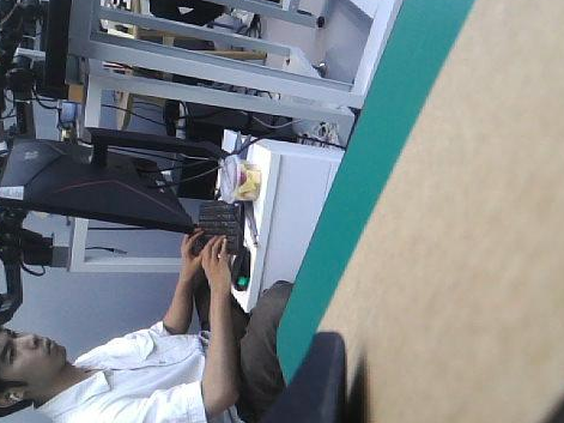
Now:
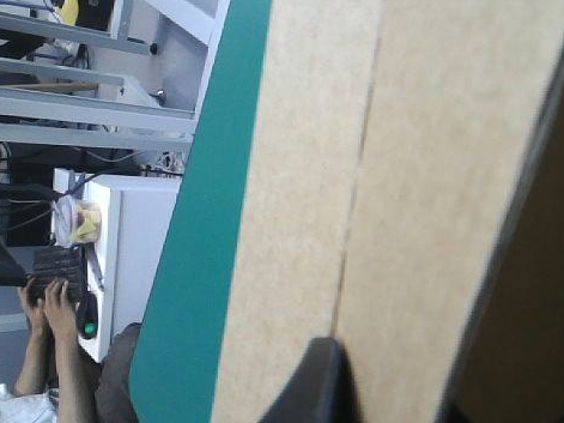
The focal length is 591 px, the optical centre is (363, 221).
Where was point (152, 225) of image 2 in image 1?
[304, 192]
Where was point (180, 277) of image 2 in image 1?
[336, 245]
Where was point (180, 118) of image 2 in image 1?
[339, 90]
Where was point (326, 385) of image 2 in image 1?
on the gripper
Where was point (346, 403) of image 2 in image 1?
on the gripper
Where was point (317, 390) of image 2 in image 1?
on the gripper
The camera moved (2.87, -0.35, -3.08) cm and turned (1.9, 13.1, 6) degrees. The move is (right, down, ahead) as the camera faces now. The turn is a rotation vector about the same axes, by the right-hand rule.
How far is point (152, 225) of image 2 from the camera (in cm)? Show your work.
Same point in image 1: (304, 192)
Lens distortion: small
With the camera's turn undone = (304, 192) rotated by (-1.9, -13.1, -6) degrees = (160, 225)
Disparity in x = 160 - 152 = 8 px, too small to triangulate
Estimated depth ≈ 171.0 cm
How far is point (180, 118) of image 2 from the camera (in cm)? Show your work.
Same point in image 1: (339, 90)
Lens distortion: small
With the camera's turn undone = (339, 90) rotated by (-1.9, -13.1, -6) degrees = (188, 116)
Disparity in x = 188 - 180 = 8 px, too small to triangulate
Estimated depth ≈ 182.6 cm
